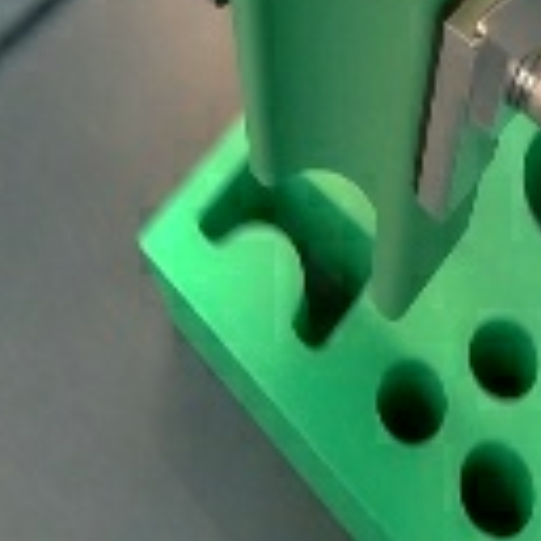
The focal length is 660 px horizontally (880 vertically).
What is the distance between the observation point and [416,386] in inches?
8.74

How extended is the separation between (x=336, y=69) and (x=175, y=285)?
0.106 metres

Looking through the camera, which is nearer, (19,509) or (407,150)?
(407,150)

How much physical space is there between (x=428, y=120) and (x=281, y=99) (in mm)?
49

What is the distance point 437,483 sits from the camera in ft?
0.647

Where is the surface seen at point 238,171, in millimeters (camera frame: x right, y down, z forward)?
(-12, -29, 251)

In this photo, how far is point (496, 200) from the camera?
9.04 inches

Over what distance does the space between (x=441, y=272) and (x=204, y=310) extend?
0.267 feet

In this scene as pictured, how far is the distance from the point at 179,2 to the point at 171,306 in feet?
0.509

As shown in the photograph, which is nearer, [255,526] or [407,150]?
[407,150]

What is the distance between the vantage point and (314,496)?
251 mm

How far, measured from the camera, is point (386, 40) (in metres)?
0.130

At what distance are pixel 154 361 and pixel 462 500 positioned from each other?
13.2cm

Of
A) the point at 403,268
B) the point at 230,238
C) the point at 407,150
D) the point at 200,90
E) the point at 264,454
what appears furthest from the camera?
the point at 200,90

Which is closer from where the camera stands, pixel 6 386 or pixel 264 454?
pixel 264 454

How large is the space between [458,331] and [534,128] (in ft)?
0.229

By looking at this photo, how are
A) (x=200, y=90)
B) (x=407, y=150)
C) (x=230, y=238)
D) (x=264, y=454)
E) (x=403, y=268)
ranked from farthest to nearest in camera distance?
1. (x=200, y=90)
2. (x=264, y=454)
3. (x=230, y=238)
4. (x=403, y=268)
5. (x=407, y=150)

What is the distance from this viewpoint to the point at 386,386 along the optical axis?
0.717 feet

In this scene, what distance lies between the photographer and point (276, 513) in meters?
0.250

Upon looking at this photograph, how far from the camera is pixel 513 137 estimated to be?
239 mm

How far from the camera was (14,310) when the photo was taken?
298mm

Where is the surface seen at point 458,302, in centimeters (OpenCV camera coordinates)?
(6.3, 0.8, 21.7)

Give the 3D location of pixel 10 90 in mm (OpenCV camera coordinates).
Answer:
(-137, -72, 349)
